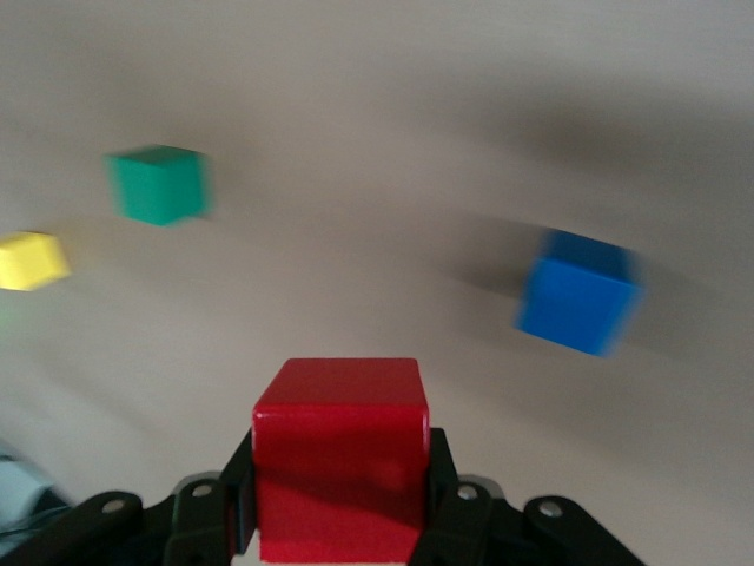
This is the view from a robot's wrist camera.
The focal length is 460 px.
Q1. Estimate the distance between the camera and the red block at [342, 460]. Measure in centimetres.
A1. around 13.4 cm

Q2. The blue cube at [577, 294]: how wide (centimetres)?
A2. around 5.4 cm

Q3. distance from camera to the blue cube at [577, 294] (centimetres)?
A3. around 24.4 cm

